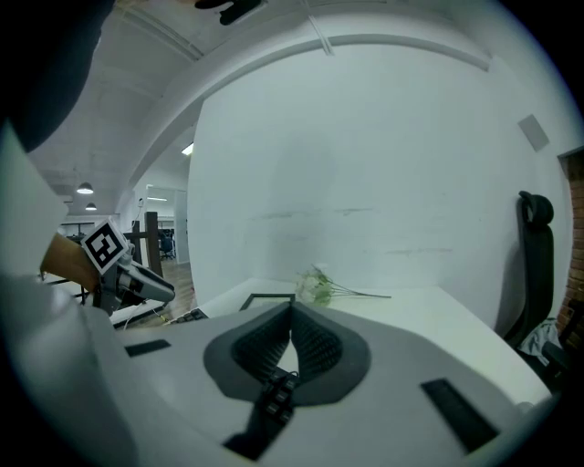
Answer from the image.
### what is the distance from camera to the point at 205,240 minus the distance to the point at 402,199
32.7 cm

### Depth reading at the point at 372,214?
44.7 cm

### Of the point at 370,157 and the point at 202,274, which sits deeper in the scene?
the point at 202,274

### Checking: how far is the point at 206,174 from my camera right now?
71.4 cm

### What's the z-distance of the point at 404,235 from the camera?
41.0 cm

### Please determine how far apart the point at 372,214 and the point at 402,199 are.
12.7 cm

